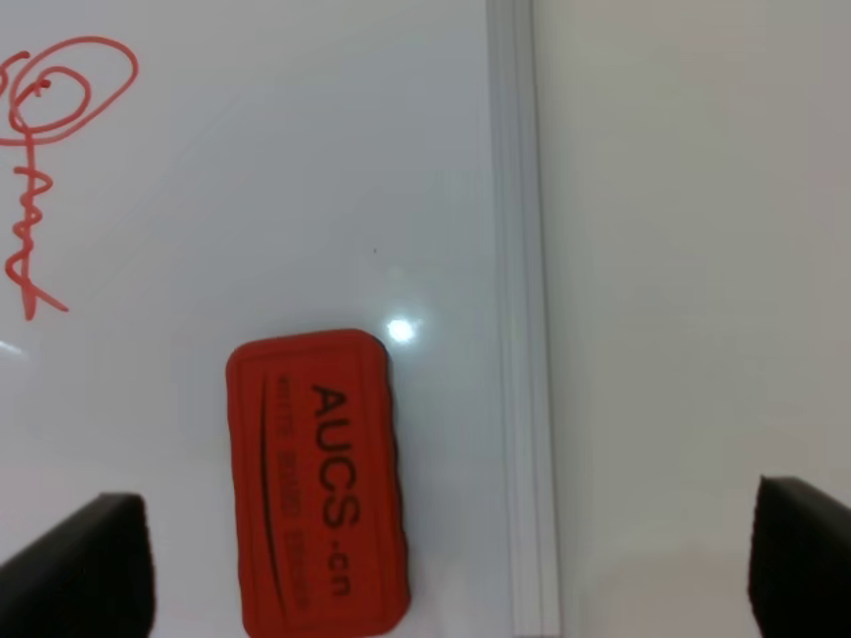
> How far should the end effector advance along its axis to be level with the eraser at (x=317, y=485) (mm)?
138 mm in the pointing direction.
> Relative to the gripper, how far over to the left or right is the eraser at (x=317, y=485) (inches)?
My estimate is 1.4 in to the left.
